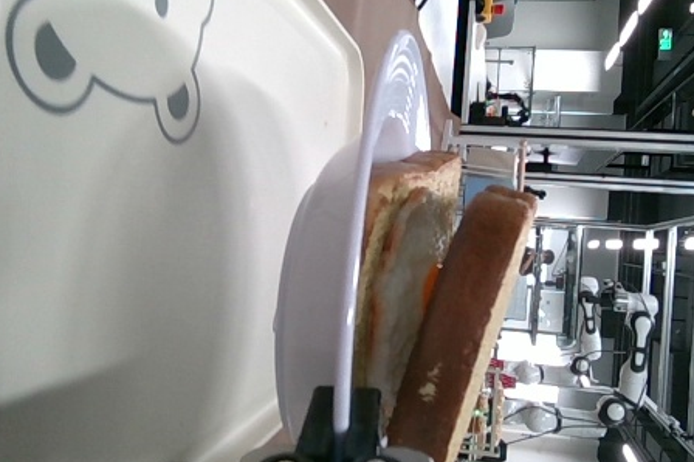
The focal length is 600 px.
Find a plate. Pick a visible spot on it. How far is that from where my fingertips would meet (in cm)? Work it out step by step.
Where the fingertips would meet: at (345, 443), depth ~ 16.4 cm
Plate: at (318, 293), depth ~ 15.8 cm
Forward = object depth - fingertip depth = 15.8 - 16.4 = -0.6 cm
Right of the fingertips ~ -0.7 cm
Down from the fingertips ~ -4.2 cm
Straight-line distance = sqrt(forward**2 + right**2 + down**2) = sqrt((-0.6)**2 + (-0.7)**2 + (-4.2)**2) = 4.3 cm
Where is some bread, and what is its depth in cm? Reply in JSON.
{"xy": [462, 324], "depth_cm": 17.9}
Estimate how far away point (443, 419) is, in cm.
17.5
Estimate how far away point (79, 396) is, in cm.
19.6
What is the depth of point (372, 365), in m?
0.176
